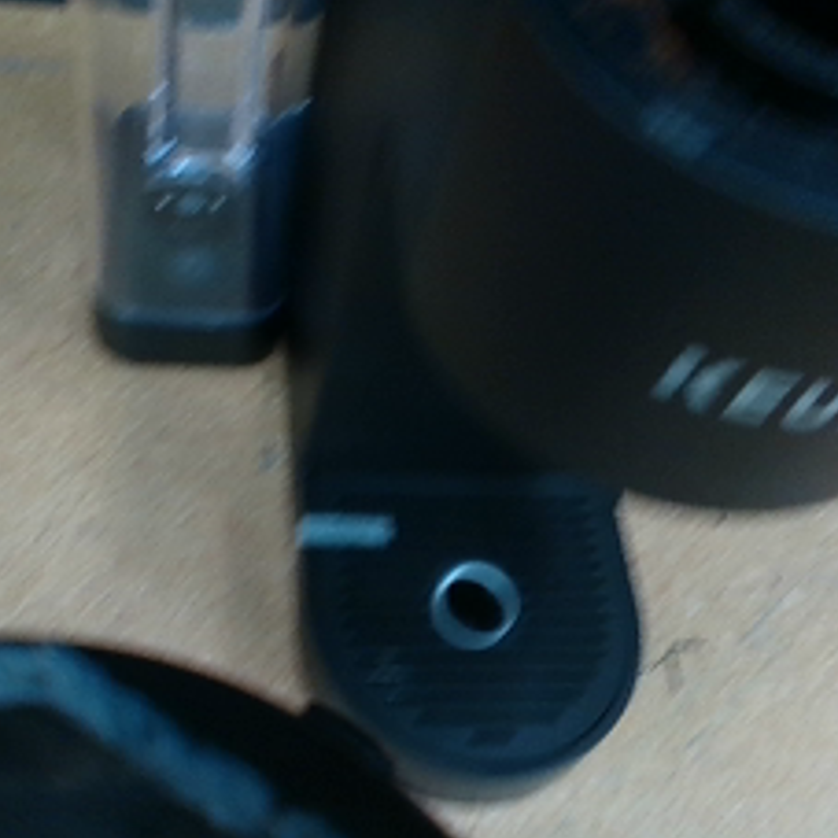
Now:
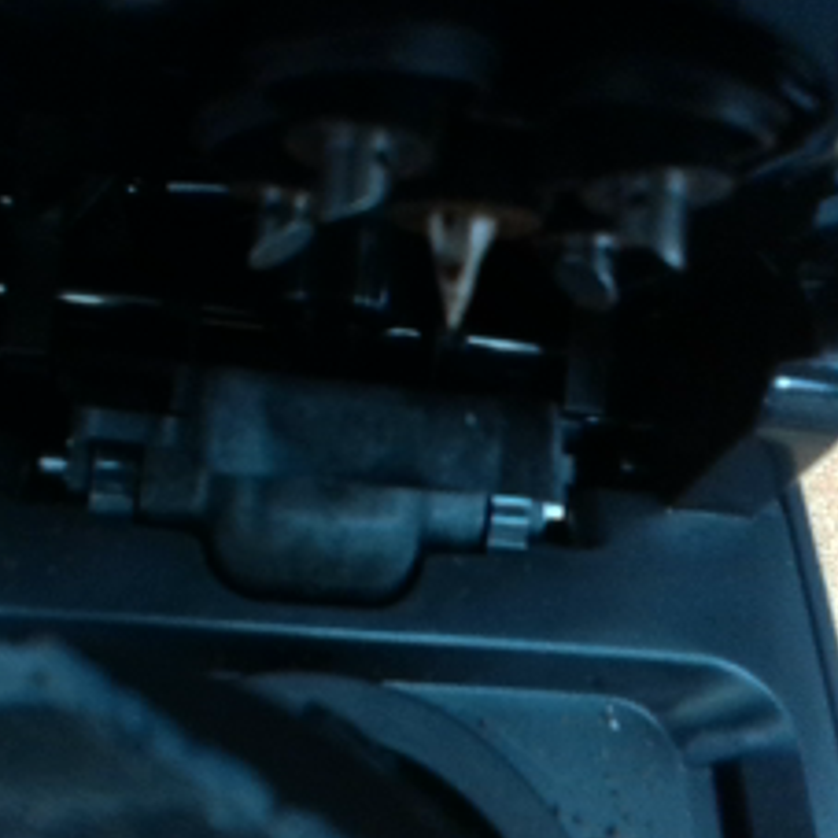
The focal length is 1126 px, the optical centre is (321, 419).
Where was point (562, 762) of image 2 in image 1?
out of view
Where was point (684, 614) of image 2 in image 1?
out of view
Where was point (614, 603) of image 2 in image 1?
out of view
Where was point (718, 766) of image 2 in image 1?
out of view
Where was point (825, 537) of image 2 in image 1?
out of view
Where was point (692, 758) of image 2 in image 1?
out of view
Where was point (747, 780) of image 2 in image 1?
out of view
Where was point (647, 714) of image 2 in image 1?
out of view
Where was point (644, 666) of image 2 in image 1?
out of view
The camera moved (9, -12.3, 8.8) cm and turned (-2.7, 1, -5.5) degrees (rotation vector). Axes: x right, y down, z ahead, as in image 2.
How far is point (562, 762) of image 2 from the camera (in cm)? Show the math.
Same point in image 1: out of view, so can't triangulate
Depth by eye ≈ 12.2 cm
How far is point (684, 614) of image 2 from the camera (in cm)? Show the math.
Same point in image 1: out of view, so can't triangulate
Depth by eye ≈ 12.3 cm
